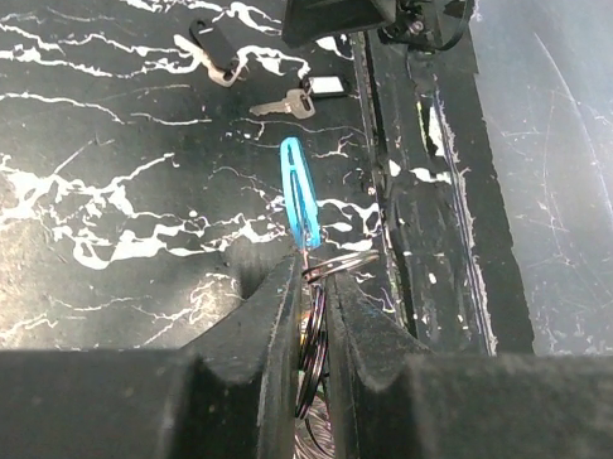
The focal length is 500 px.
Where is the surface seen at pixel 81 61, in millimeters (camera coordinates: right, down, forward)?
(-148, -111, 321)

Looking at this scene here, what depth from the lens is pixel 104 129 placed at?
315 mm

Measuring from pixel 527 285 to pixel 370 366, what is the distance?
1.338ft

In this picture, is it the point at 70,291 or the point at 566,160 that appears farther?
the point at 566,160

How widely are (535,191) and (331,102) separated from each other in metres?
0.226

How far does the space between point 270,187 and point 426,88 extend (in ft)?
0.639

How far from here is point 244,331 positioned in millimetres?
89

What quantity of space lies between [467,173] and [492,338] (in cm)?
14.4

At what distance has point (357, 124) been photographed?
402 mm

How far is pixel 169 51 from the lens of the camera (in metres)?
0.350

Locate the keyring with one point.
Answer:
[299, 191]

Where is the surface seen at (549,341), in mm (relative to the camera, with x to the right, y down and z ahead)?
(209, 96, 424)

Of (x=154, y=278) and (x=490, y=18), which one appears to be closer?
(x=154, y=278)

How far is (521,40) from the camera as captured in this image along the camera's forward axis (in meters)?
0.538

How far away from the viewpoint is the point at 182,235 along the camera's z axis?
316mm

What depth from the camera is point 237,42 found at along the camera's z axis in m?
0.376

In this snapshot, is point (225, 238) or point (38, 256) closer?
point (38, 256)

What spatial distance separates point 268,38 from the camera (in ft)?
1.276
